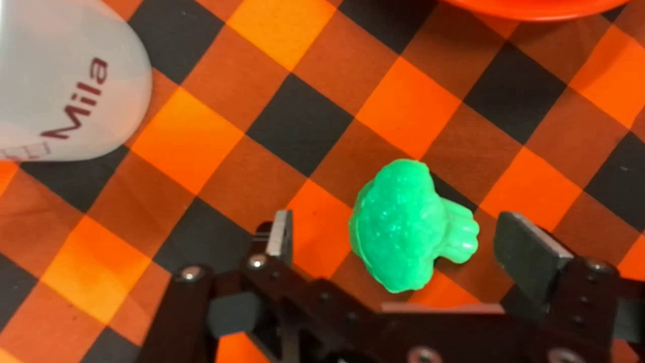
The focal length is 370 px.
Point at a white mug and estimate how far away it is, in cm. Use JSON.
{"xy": [76, 86], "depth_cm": 13.5}
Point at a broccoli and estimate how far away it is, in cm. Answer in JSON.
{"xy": [403, 227], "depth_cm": 15.7}
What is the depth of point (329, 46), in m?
0.20
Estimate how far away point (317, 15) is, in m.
0.20
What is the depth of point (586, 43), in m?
0.21
